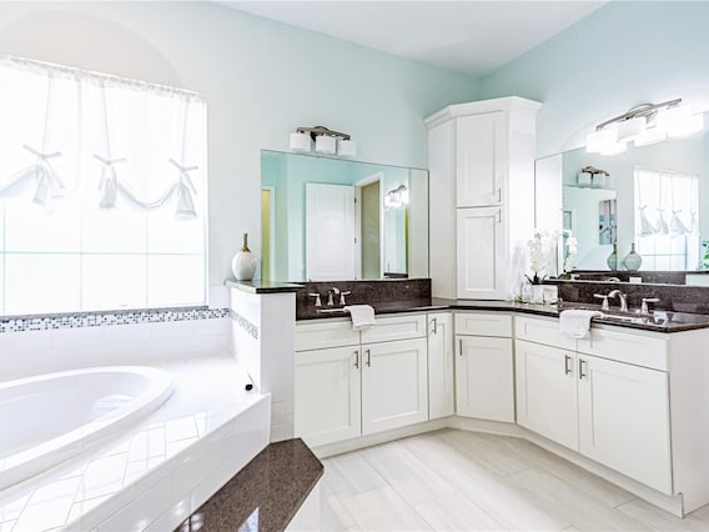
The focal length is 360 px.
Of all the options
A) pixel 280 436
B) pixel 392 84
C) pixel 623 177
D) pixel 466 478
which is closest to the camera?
pixel 280 436

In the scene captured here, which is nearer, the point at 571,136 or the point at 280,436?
the point at 280,436

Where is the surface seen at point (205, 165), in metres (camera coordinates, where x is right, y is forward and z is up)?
(-1.01, 2.41, 0.68)

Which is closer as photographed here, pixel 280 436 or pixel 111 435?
pixel 111 435

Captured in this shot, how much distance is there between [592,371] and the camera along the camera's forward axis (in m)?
2.12

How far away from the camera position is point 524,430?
259cm

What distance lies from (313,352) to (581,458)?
172 centimetres

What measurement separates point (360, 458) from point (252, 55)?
284cm

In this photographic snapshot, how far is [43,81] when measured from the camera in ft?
6.51

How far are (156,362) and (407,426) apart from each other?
1722 millimetres

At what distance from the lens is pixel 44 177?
194cm

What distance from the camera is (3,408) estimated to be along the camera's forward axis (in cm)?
159

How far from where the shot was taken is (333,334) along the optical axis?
2293mm

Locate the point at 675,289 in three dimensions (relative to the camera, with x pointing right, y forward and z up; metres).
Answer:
(1.95, 2.27, -0.14)

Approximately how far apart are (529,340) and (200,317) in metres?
2.22

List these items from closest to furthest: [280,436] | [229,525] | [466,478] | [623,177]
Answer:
1. [229,525]
2. [280,436]
3. [466,478]
4. [623,177]

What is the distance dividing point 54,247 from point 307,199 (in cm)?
164

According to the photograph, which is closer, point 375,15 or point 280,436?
point 280,436

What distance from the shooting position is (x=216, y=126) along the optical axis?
2.43m

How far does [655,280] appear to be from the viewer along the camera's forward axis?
7.78 feet

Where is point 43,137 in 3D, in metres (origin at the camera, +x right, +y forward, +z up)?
(-1.73, 1.95, 0.71)

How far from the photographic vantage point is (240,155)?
251cm

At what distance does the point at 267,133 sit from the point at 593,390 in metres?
2.64
